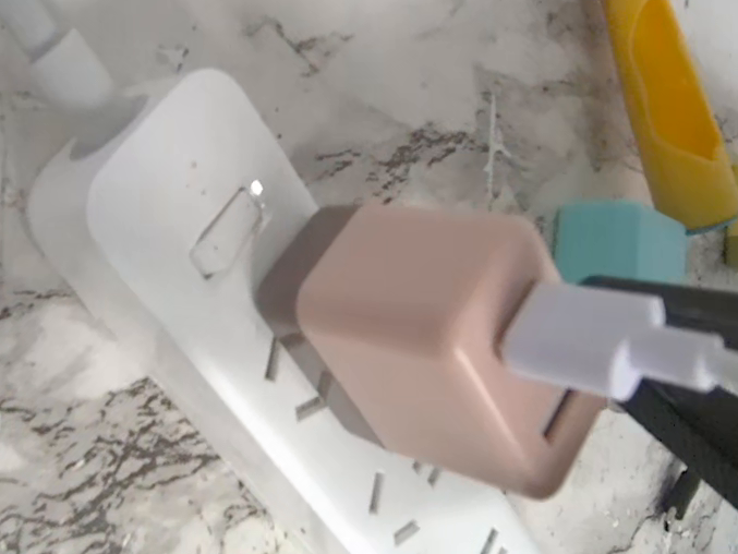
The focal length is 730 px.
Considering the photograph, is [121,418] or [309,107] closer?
[121,418]

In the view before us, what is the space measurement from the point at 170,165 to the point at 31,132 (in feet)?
0.103

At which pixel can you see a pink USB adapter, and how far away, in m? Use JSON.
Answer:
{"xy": [421, 330], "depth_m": 0.113}

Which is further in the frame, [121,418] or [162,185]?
[121,418]

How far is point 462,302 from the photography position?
11.4cm

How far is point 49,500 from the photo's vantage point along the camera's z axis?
0.443ft

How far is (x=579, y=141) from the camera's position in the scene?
269mm

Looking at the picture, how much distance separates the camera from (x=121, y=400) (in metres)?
0.145

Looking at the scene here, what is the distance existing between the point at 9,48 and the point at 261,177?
0.052m

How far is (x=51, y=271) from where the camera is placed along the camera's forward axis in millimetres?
132

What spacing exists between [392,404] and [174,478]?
0.056 meters

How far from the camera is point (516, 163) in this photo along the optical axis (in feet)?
0.797

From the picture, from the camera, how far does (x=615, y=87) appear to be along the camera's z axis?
285 millimetres

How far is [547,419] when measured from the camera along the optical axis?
0.427ft

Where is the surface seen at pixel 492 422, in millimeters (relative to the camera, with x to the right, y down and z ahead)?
(17, 20, 120)

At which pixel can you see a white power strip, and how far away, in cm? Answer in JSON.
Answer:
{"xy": [182, 196], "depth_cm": 12.3}

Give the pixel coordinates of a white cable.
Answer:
(591, 338)

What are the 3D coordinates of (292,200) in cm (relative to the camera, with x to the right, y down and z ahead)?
(-1.5, -1.4, 14.1)

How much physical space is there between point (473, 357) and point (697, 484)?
251 mm

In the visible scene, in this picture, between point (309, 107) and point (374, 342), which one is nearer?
point (374, 342)
